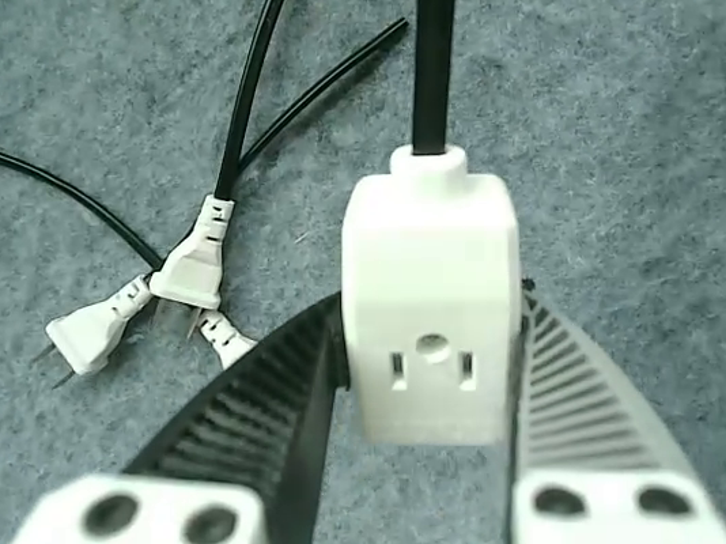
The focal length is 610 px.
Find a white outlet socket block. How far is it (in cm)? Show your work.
Pixel: (430, 286)
Opposite edges: (431, 155), (431, 444)
Size in the image = 444 − 155 = 289 px
Physical size ≈ 5.5 cm
Distance from the camera = focal length × physical size / size in the image = 610 × 5.5 / 289 = 11.6 cm
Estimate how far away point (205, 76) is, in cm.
21.9
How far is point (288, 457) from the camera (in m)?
0.09
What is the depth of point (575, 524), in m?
0.07
